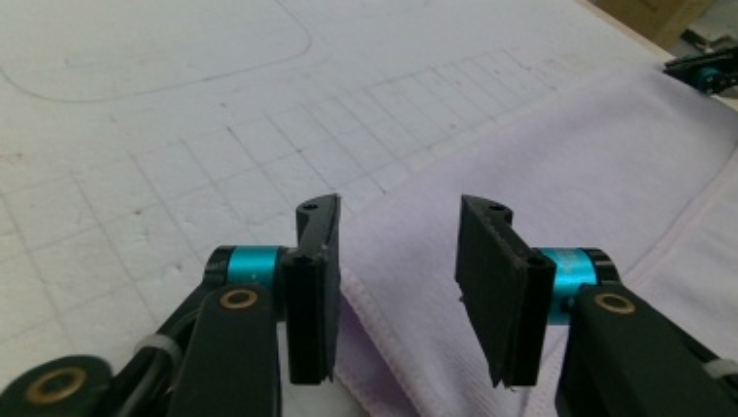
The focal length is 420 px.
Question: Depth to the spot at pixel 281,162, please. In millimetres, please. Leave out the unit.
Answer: 173

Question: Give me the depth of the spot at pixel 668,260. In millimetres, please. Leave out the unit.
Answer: 210

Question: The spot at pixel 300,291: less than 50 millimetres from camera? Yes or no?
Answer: No

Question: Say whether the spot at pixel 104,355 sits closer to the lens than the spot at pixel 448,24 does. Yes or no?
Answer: Yes

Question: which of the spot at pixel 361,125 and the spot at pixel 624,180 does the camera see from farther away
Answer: spot at pixel 624,180

